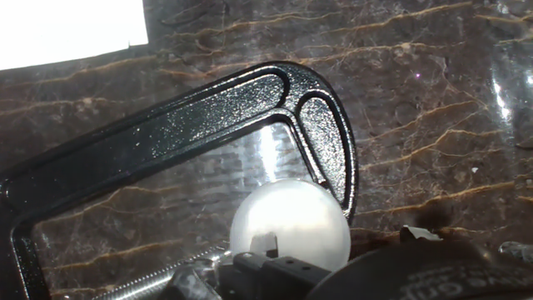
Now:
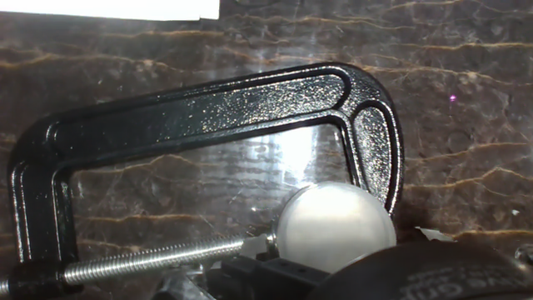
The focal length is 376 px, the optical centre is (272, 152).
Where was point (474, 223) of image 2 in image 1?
[437, 189]
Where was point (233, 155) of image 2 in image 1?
[190, 174]
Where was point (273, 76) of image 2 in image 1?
[212, 87]
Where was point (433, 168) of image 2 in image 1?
[386, 144]
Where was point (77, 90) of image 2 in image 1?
[22, 142]
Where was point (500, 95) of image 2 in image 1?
[437, 59]
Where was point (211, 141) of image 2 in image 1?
[163, 164]
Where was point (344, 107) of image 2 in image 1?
[287, 104]
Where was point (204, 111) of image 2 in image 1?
[150, 136]
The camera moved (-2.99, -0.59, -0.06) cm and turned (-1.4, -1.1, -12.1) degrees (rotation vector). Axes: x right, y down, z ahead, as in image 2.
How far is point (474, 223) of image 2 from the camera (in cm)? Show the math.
Match in image 1: (437, 189)
Lens distortion: small
Corrected for the turn = (437, 189) rotated by (1.4, 1.1, 12.1) degrees = (435, 215)
Parallax in x = 435 − 474 = -39 px
Pixels from centre = 435 − 272 = 163 px
Depth = (focal length × move right − pixels from centre × move ahead) / parallax = (376 × (-2.99) − 163 × (-0.06)) / (-39) = (-1124.24 − (-9.78)) / (-39) = -1114.46 / (-39) = 28.6 cm
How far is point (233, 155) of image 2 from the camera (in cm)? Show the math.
Match in image 1: (190, 174)
Lens distortion: small
Corrected for the turn = (190, 174) rotated by (1.4, 1.1, 12.1) degrees = (196, 148)
Parallax in x = 196 − 233 = -37 px
Pixels from centre = 196 − 272 = -76 px
Depth = (focal length × move right − pixels from centre × move ahead) / parallax = (376 × (-2.99) − (-76) × (-0.06)) / (-37) = (-1124.24 − 4.56) / (-37) = -1128.8 / (-37) = 30.5 cm
